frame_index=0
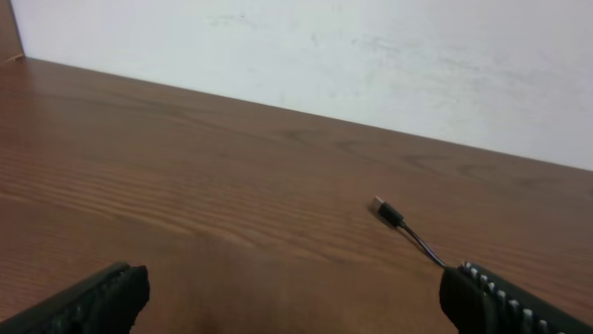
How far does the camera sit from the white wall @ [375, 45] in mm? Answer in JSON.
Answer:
{"result_mm": 542}
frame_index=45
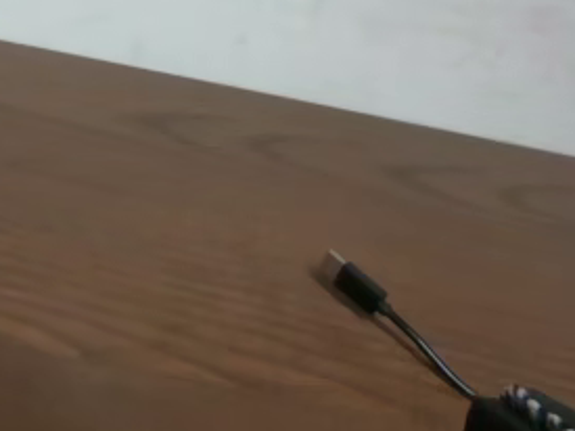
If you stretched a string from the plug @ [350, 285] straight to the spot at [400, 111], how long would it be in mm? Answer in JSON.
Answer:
{"result_mm": 280}
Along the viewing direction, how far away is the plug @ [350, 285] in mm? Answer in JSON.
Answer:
{"result_mm": 400}
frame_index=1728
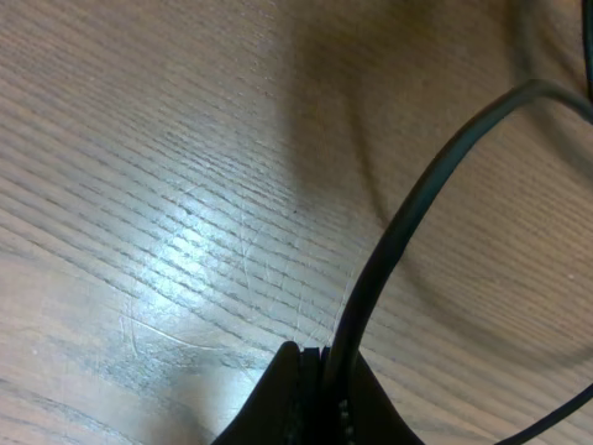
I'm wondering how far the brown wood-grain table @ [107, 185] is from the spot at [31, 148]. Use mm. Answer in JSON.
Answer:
{"result_mm": 32}
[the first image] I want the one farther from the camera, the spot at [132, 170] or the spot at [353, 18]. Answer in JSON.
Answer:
{"result": "spot at [353, 18]"}
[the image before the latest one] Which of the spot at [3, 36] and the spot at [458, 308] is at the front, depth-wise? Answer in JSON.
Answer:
{"result": "spot at [458, 308]"}
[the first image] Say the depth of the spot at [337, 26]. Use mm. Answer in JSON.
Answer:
{"result_mm": 532}
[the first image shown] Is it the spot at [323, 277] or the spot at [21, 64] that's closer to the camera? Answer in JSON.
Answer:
{"result": "spot at [323, 277]"}
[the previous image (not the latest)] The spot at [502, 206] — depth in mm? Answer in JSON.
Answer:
{"result_mm": 555}
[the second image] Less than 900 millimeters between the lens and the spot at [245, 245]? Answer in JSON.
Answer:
{"result": true}
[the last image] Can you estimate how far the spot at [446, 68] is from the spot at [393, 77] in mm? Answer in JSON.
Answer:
{"result_mm": 22}
